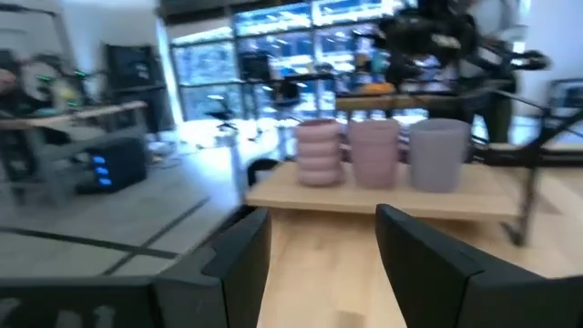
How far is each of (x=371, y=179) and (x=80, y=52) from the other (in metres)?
4.424

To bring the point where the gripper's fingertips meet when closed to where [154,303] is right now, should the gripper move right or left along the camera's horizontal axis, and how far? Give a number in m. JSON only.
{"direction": "left", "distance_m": 0.027}

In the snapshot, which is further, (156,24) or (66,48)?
(156,24)

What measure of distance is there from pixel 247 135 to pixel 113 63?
6.045ft

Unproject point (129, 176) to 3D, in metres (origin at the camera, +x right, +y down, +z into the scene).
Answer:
(-1.735, 0.094, 3.088)

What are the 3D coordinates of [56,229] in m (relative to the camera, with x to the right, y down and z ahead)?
(-1.906, 0.493, 2.330)

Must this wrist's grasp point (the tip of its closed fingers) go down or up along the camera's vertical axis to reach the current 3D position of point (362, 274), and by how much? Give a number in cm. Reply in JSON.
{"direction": "down", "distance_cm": 11.3}

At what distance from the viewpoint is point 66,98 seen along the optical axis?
3.038 meters

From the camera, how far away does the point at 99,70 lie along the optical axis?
136.35 inches

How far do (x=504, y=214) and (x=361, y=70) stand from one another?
246.0 centimetres

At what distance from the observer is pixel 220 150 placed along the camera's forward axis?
405.3 cm

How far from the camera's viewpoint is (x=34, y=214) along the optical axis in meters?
2.611

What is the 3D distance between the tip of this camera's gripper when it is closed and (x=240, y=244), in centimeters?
4.3

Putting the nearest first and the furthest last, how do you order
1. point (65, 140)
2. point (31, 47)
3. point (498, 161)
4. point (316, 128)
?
point (316, 128) → point (498, 161) → point (65, 140) → point (31, 47)

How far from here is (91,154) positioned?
2.862m

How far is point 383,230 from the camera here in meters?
0.097

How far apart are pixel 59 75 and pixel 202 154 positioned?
176.6 centimetres

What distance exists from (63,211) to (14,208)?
624mm

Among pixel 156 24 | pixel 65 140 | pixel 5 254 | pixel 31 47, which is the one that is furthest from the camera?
pixel 156 24

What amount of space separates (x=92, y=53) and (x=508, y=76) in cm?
441.9

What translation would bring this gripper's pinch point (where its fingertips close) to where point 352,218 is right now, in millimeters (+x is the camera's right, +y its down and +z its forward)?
(87, 66, 385)

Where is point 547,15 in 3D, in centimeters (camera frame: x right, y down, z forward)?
(287.1, -171.7, 331.9)

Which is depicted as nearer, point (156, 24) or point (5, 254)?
point (5, 254)

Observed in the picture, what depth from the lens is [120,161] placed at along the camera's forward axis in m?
3.000

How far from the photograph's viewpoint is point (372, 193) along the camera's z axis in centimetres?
47.0

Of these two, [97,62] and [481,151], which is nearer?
[481,151]

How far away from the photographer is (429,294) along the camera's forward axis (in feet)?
0.232
